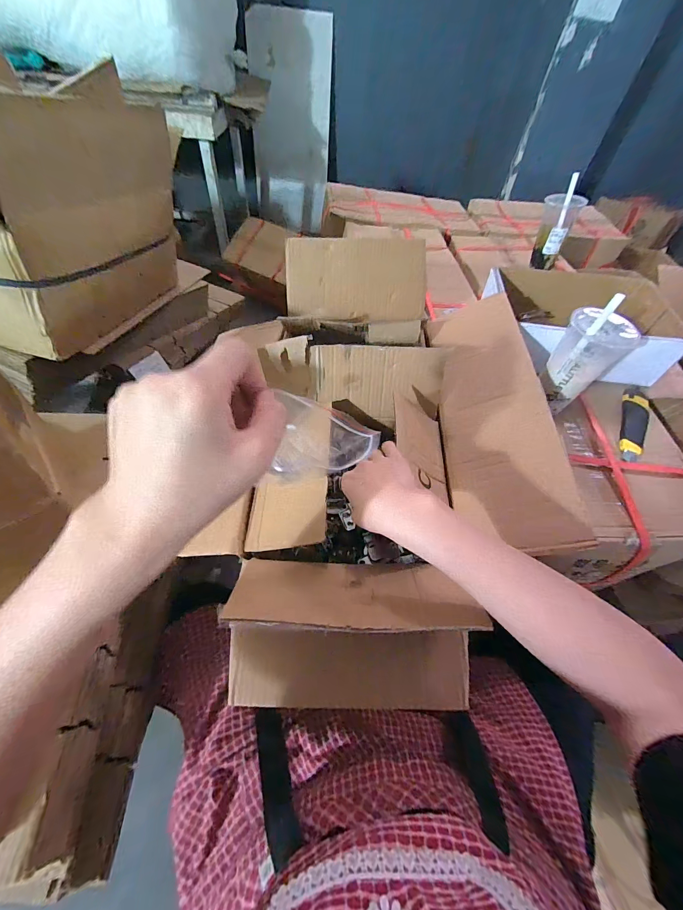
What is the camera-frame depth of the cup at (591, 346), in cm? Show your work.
Edge pixels: (545, 395), (631, 322)
True size across the line of sight ≈ 17.5 cm
Size in pixels = √((631 − 545)² + (395 − 322)²) = 113 px
Focal length ≈ 340 px
Depth = focal length × true size / size in pixels = 340 × 17.5 / 113 = 52.7 cm
